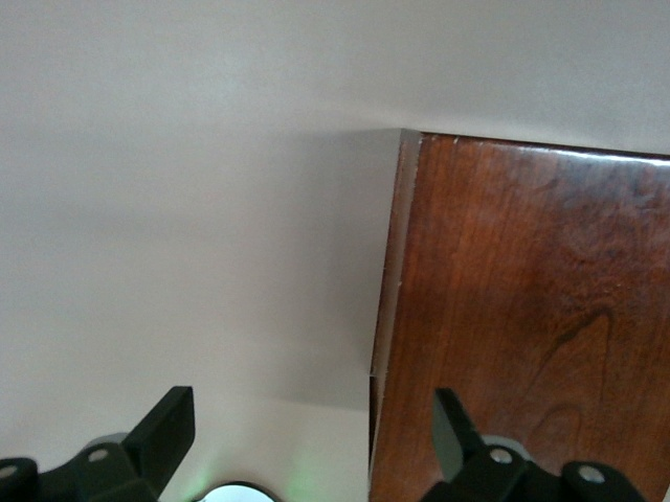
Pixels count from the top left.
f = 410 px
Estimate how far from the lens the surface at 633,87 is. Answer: ~44.7 centimeters
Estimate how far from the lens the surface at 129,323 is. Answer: ~59.9 centimeters
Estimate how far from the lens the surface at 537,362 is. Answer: ~32.6 centimeters
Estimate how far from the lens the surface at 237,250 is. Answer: ~54.8 centimeters
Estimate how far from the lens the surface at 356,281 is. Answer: ~54.7 centimeters
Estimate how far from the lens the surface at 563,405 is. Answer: ~33.6 centimeters
